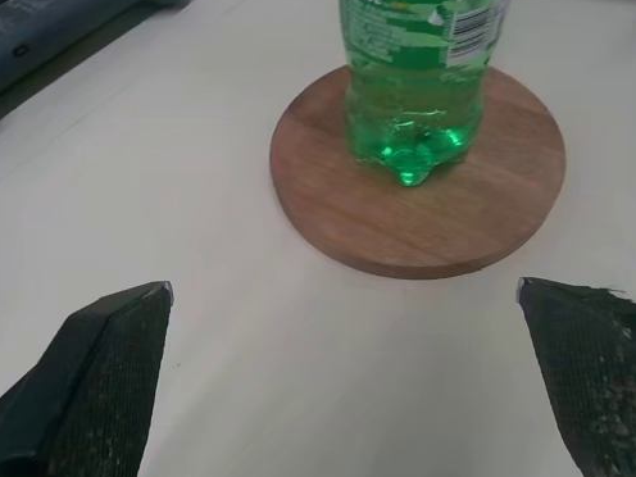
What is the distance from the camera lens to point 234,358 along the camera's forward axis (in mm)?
202

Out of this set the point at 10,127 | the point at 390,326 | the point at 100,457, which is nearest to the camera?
the point at 100,457

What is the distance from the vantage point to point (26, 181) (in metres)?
0.273

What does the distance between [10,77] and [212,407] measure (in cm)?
24.1

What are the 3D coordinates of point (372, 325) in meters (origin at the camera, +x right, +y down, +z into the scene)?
(0.022, 0.035, 0.204)

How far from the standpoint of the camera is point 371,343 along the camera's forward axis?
199 millimetres

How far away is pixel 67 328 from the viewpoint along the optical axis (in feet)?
0.238

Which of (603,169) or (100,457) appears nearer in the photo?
(100,457)

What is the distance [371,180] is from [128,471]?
180 millimetres

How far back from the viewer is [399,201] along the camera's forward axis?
22.7cm

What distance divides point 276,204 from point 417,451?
12.8 centimetres

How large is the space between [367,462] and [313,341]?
0.165 feet

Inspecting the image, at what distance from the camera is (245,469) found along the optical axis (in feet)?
0.578

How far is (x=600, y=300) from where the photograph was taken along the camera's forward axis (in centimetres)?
8.1

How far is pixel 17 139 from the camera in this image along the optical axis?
0.294 m

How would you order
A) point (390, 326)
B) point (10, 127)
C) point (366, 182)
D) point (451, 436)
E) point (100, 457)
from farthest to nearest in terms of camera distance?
1. point (10, 127)
2. point (366, 182)
3. point (390, 326)
4. point (451, 436)
5. point (100, 457)

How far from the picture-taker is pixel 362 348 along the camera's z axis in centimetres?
19.9

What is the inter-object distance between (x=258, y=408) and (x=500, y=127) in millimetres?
170

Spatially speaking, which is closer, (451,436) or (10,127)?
(451,436)

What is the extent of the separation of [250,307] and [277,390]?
1.53 inches

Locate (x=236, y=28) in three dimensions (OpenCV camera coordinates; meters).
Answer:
(-0.054, -0.138, 0.333)

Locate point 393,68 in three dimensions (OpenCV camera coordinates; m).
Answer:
(0.026, -0.060, 0.181)

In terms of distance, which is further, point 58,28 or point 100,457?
point 58,28
